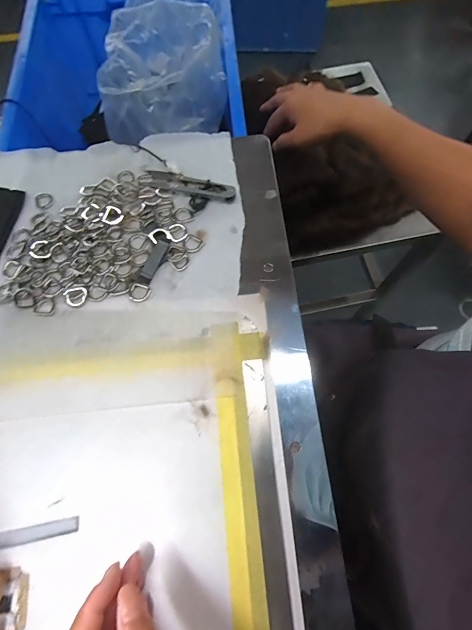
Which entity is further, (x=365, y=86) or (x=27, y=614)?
(x=365, y=86)

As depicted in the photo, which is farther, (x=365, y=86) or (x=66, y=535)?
(x=365, y=86)

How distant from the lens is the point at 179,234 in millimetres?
330

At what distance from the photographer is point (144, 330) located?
0.296 meters

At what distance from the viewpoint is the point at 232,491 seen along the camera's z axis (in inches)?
9.83

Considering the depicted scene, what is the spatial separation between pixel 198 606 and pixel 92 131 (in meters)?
0.820

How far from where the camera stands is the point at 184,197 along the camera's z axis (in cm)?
34.5

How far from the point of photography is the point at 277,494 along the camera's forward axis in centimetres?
24.9

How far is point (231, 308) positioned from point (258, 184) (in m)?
0.140

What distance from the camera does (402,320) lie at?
0.989 meters

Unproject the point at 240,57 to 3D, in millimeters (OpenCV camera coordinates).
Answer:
(26, -1368, 1778)

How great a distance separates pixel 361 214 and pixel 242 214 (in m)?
0.292

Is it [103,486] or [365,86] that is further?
[365,86]

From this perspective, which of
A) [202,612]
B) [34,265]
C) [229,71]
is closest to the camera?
[202,612]

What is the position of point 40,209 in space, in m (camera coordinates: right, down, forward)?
(-0.203, -0.110, 0.348)

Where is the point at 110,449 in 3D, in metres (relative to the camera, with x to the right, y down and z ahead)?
(-0.099, 0.106, 0.263)

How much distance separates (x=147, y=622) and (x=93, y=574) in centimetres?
6.8

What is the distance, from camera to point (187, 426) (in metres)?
0.268

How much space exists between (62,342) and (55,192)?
0.170 m

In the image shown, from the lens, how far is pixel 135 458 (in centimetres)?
26.0

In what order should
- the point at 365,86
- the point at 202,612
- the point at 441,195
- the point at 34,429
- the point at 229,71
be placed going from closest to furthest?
1. the point at 202,612
2. the point at 34,429
3. the point at 441,195
4. the point at 229,71
5. the point at 365,86

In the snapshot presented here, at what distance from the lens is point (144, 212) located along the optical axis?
1.115 feet

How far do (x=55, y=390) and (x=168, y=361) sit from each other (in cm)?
9.6
